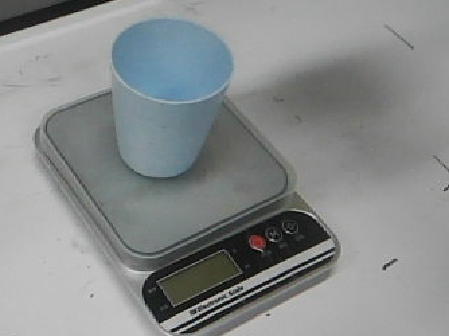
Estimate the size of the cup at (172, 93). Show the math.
Actual size ~ 9.9 cm
Endpoints: (172, 19), (172, 176)
Size in pixels = 176 - 19 = 157 px
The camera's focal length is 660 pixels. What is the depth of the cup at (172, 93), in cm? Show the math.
Distance from the camera = focal length * actual size / size in pixels = 660 * 9.9 / 157 = 41.6 cm
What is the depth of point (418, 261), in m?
0.471
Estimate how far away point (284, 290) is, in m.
0.429
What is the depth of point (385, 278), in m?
0.460
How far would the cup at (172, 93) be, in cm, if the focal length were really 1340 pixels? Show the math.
Distance from the camera = focal length * actual size / size in pixels = 1340 * 9.9 / 157 = 84.5 cm
